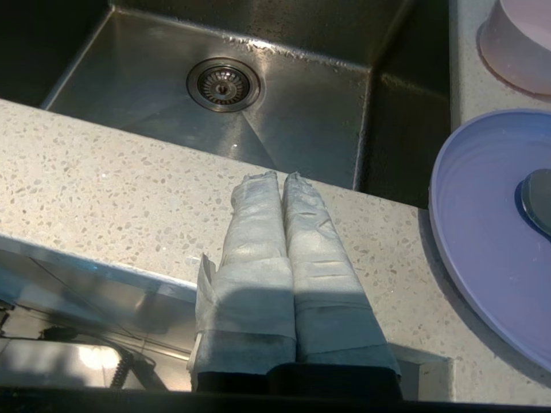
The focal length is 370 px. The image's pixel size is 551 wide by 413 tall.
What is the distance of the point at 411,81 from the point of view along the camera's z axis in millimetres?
469

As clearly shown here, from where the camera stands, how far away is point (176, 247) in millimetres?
233

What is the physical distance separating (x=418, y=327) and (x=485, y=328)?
0.043 metres

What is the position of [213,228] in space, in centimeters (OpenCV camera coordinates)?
(-4.2, 1.4, 24.3)

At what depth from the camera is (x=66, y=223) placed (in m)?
0.228

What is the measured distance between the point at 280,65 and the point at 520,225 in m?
0.474

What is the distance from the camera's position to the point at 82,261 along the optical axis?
22.3 centimetres

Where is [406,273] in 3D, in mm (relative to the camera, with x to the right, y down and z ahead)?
(83, 44, 246)

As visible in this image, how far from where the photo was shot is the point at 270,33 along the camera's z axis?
63.4 cm

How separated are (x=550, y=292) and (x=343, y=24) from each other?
49.2cm

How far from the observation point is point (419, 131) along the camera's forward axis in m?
0.401

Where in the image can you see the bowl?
(546, 43)

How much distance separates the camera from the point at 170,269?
0.739 feet

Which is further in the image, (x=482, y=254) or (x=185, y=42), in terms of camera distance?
(x=185, y=42)

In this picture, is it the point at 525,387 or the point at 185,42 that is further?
the point at 185,42

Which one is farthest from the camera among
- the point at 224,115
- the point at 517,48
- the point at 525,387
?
the point at 224,115

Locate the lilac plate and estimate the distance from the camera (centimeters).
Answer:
[493,240], 26.5 centimeters

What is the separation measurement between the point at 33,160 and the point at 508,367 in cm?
33.2

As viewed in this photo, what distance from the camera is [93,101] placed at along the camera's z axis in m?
0.543
